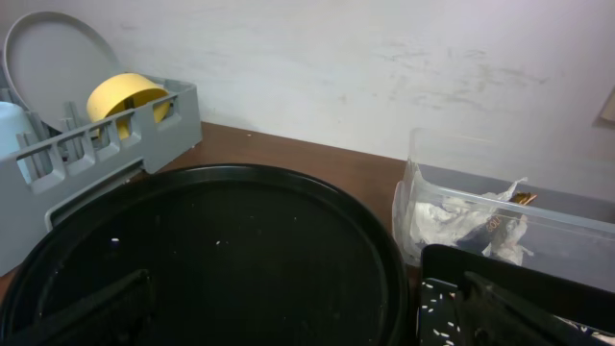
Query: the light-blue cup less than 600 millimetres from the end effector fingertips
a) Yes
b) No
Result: a)
